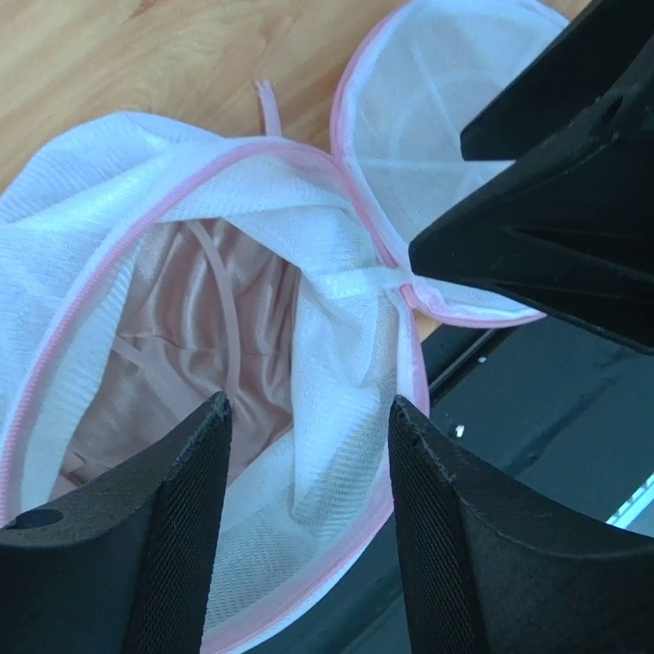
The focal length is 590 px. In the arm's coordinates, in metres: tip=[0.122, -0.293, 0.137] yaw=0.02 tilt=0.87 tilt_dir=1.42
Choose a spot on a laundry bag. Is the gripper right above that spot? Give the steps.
Laundry bag: at (192, 271)
Spot straight below the gripper: (263, 372)
Offset right in the picture ≈ -0.029 m
Offset up in the picture ≈ 0.042 m
Picture right, in the arm's axes = (cos(yaw), sin(yaw)) = (cos(0.02), sin(0.02)) = (1.000, 0.020)
Picture up, in the arm's axes = (-sin(yaw), cos(yaw)) = (-0.020, 1.000)
Move = offset right * picture right + offset up * picture up = -0.029 * (1.000, 0.020) + 0.042 * (-0.020, 1.000) = (-0.030, 0.041) m
Goal = tip + move = (0.122, -0.293) + (-0.030, 0.041) = (0.092, -0.252) m
Distance to move = sqrt((-0.030)^2 + 0.041^2) = 0.051 m
Lined up (within 0.02 m)? 0.051 >= 0.02, so no
